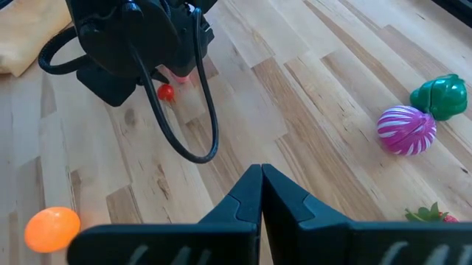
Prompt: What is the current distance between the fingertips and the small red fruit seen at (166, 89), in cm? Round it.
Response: 30

